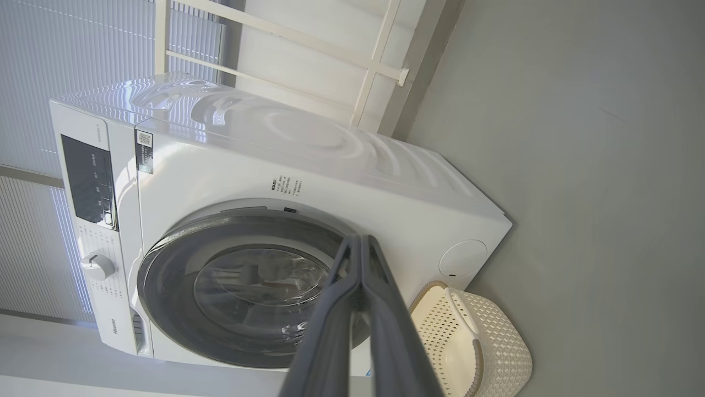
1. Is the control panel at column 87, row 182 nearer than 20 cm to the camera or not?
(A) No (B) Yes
(A)
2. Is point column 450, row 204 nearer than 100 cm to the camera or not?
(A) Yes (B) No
(A)
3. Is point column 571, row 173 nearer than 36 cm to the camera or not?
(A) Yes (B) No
(B)
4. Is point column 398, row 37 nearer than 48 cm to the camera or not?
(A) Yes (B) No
(B)
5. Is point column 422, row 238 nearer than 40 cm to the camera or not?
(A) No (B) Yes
(A)
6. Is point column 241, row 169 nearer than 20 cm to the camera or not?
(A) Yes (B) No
(B)
